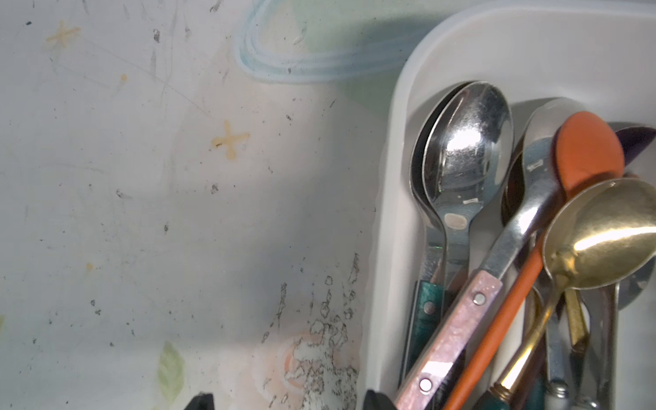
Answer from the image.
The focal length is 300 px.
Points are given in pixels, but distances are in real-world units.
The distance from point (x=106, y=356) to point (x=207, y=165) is twelve centimetres.
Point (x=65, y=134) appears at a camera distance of eighteen centimetres.
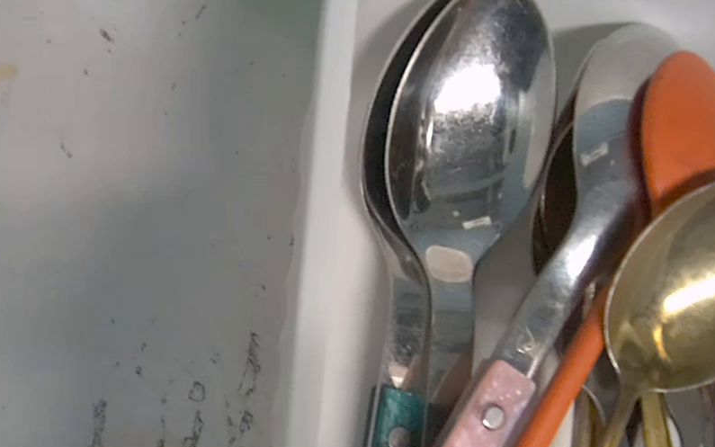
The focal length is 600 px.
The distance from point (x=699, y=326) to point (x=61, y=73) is seventeen centimetres.
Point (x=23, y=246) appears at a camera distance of fifteen centimetres.
